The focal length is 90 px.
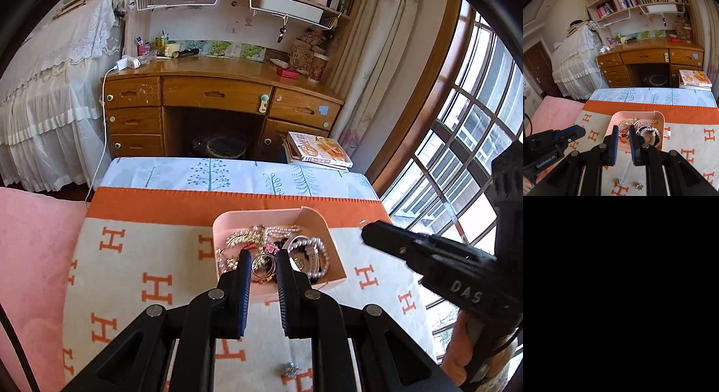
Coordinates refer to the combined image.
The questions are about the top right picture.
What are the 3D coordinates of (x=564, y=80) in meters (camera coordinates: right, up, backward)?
(-1.098, 0.352, -1.541)

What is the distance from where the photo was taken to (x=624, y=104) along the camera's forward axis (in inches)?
15.87

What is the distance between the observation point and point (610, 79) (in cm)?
124.3

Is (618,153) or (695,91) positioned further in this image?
(695,91)

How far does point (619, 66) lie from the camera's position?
103.4 cm

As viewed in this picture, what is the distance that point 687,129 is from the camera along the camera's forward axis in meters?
0.23

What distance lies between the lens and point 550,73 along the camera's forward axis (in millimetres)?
2409

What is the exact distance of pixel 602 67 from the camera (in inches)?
44.35

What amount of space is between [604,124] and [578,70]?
45.41 inches

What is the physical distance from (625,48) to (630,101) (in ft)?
2.41

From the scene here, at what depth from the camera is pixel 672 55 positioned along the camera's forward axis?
26.17 inches

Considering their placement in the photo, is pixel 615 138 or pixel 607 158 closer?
pixel 607 158

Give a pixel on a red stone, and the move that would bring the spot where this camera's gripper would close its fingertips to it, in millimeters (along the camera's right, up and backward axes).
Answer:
(623, 135), offset (3, -78, -162)

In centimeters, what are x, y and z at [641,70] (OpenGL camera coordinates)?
(28.6, 40.0, -126.3)

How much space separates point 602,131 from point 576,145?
0.452 ft

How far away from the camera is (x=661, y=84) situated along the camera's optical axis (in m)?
1.04

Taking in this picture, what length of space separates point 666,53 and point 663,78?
0.47 metres

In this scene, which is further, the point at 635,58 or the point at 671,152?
the point at 635,58
